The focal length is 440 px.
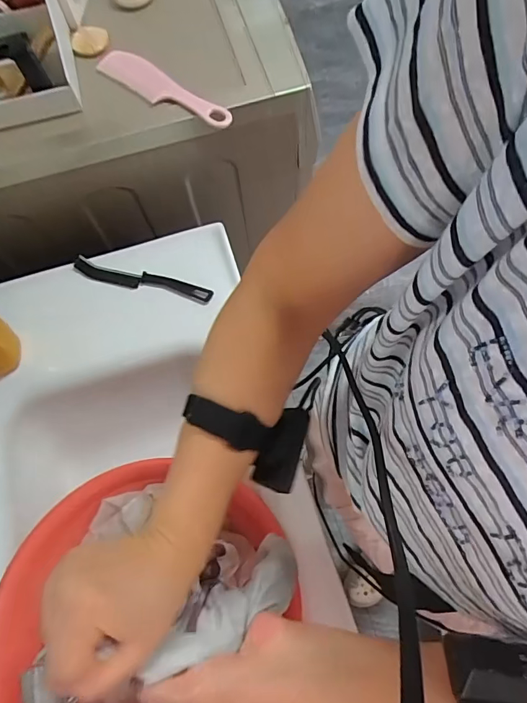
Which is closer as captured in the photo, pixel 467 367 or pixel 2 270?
pixel 467 367

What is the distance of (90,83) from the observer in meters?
0.61

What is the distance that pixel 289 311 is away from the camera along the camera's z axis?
313 millimetres

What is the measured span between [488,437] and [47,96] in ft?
2.05

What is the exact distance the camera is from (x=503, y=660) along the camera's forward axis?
0.23 meters

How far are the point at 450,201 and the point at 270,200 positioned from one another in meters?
0.60

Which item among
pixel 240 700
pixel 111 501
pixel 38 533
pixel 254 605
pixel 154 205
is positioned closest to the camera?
pixel 240 700

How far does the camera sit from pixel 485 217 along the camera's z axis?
0.18 meters

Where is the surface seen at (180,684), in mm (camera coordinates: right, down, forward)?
(-53, 214, 266)

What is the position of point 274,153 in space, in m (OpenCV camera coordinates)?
(0.019, -0.295, 0.683)

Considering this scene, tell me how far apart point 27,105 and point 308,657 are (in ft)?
2.18

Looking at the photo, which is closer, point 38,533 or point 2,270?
point 38,533

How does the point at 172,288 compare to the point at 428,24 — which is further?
the point at 172,288

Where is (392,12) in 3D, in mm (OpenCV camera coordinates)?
(59, -153, 210)

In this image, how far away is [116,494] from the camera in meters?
0.59

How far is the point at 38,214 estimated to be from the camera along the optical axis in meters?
0.66

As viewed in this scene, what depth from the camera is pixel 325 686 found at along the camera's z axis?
25.1 cm

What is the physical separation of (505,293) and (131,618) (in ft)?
0.91

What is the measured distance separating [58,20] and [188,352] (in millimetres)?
454

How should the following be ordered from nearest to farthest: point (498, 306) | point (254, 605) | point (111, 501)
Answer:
point (498, 306), point (254, 605), point (111, 501)

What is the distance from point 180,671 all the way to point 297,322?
0.25m

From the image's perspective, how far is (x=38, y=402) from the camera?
0.60 metres

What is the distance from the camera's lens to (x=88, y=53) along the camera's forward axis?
0.63m
